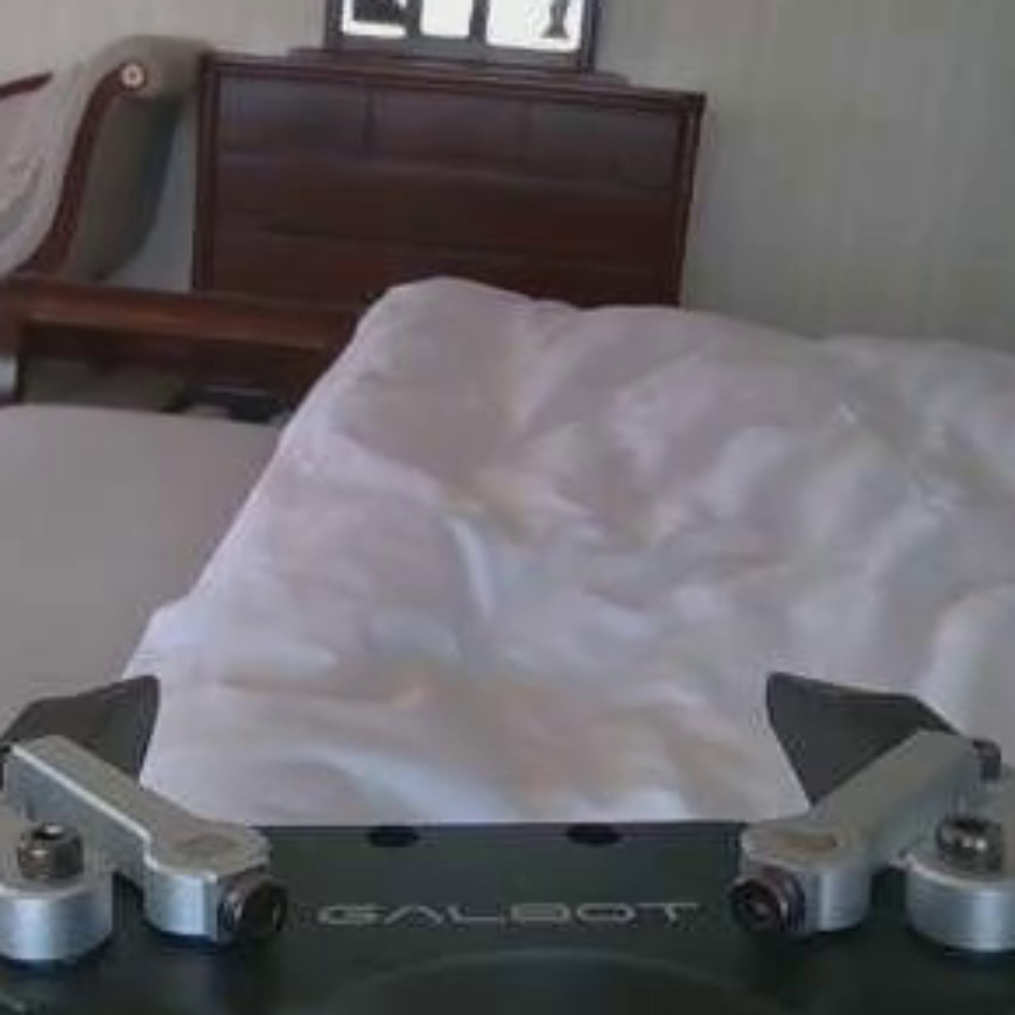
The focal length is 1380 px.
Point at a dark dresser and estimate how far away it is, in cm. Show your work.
Position in the image: (358, 176)
Edges: (197, 171), (690, 195)
Span in the image = sqrt((690 - 197)^2 + (195 - 171)^2) = 494 px
Actual span: about 112.9 cm
Distance from the camera = focal length * actual span / span in the image = 1380 * 112.9 / 494 = 315.4 cm
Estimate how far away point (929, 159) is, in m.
3.52
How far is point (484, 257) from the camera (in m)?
3.19
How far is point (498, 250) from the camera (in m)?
3.18
